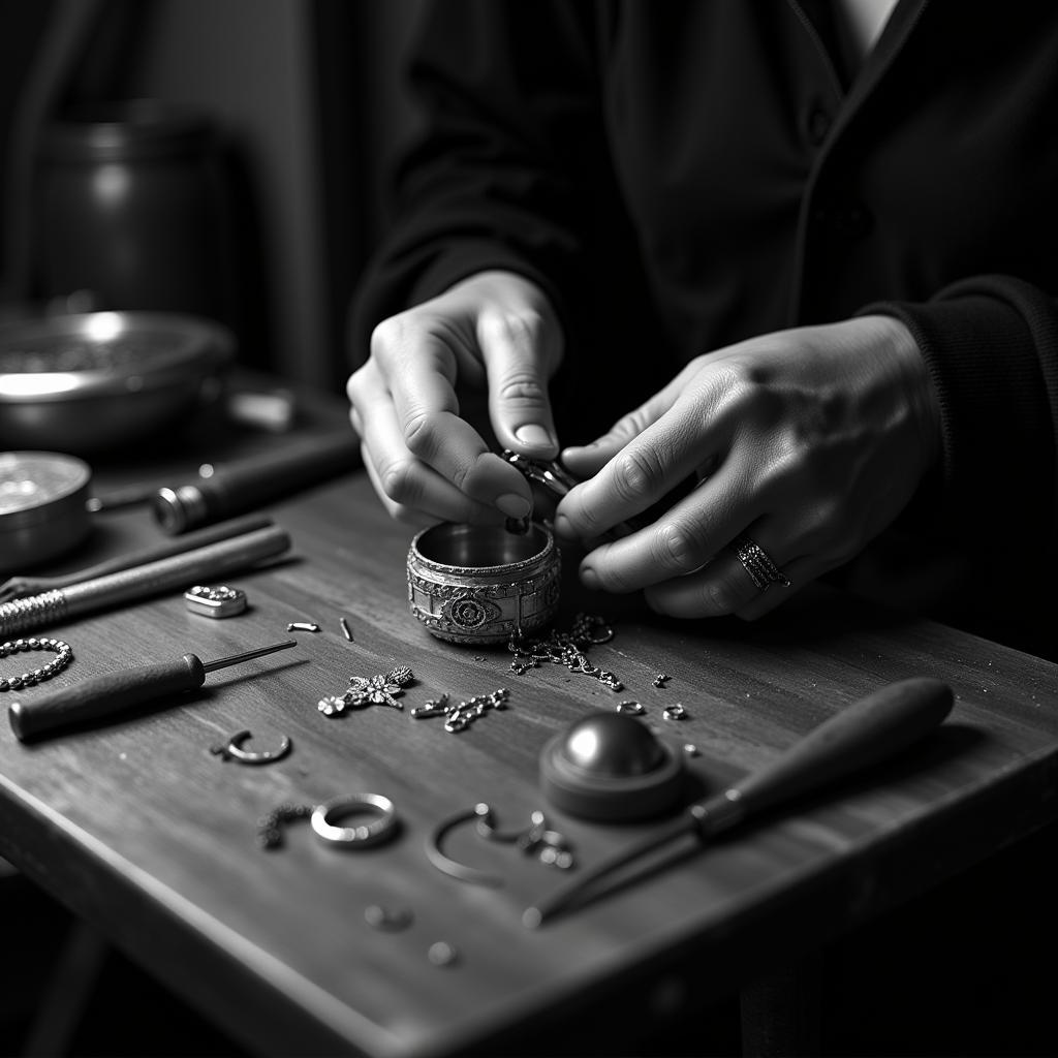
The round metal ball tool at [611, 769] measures 0.042 m across.
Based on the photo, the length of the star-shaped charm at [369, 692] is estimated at 0.032 m.
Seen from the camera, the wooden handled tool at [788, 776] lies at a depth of 0.578 m.
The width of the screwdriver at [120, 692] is 0.011 m.
